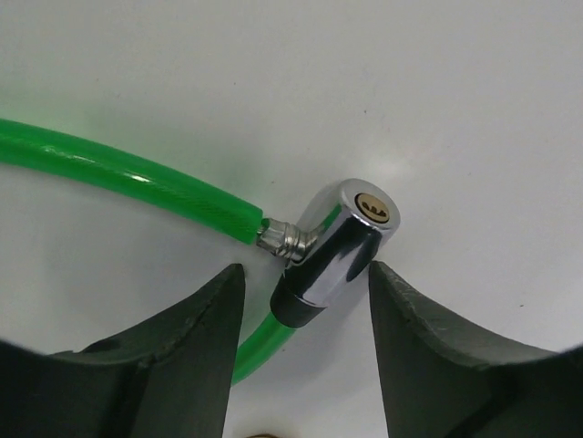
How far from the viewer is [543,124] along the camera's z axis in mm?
105

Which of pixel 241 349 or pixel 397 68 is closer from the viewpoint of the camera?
pixel 397 68

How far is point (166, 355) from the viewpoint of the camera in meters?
0.068

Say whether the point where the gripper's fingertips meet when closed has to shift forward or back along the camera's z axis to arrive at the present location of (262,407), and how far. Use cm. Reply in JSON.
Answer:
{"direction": "forward", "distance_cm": 9.1}

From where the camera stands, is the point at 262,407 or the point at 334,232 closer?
the point at 334,232

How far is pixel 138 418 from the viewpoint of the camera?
61 mm

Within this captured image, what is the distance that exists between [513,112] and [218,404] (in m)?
0.113

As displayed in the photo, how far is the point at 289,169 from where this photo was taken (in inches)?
4.63

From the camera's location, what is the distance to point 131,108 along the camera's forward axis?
10.5 centimetres

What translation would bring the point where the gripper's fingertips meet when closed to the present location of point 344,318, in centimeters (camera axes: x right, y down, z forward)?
(1.8, 2.6, 2.3)

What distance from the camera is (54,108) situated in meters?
0.106

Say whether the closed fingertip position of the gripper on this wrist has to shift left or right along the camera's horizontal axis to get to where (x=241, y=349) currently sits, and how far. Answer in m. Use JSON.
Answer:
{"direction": "left", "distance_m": 0.027}

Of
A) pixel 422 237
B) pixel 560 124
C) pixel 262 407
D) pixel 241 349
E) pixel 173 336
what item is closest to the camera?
pixel 173 336

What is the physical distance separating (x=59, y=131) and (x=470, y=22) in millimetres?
110

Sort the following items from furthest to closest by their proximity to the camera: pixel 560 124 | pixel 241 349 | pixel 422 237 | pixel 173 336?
pixel 241 349 > pixel 422 237 > pixel 560 124 > pixel 173 336

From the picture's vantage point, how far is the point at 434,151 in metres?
0.112

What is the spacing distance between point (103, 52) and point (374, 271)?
10.0 cm

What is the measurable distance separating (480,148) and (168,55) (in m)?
0.088

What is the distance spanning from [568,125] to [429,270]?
6.8 centimetres

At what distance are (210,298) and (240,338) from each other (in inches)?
3.24

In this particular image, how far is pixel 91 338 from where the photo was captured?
186 mm

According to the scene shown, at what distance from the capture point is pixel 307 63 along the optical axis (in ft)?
0.314

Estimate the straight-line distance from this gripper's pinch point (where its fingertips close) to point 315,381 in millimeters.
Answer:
98

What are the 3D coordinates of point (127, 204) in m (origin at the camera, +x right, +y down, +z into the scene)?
(-0.053, -0.005, 0.129)

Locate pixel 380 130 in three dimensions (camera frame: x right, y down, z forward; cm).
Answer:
(2.5, -2.5, 10.8)

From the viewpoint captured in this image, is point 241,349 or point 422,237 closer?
point 422,237

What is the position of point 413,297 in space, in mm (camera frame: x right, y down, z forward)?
(32, 21, 102)
